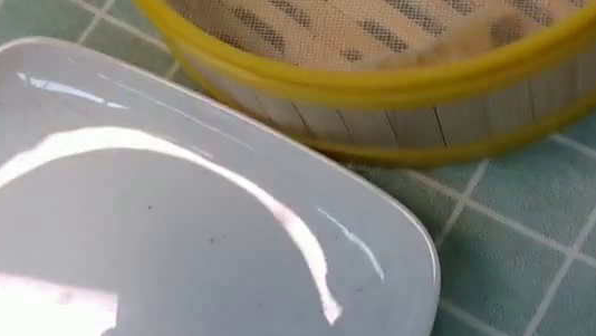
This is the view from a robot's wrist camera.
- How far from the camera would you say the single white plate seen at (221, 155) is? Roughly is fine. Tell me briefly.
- 17 in.
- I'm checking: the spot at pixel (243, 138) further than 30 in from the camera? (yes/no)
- No.
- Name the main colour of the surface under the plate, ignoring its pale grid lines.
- Muted green
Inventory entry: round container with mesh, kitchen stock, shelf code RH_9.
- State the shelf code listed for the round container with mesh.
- The shelf code listed for the round container with mesh is RH_9.
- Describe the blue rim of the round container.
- The rim of the round container is yellow, not blue.
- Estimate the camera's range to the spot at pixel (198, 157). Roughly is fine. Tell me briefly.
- Its depth is about 17 in.
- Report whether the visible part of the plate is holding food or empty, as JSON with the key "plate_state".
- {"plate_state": "empty"}
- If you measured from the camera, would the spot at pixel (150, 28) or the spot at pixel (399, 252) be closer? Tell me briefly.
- The spot at pixel (399, 252), I think.
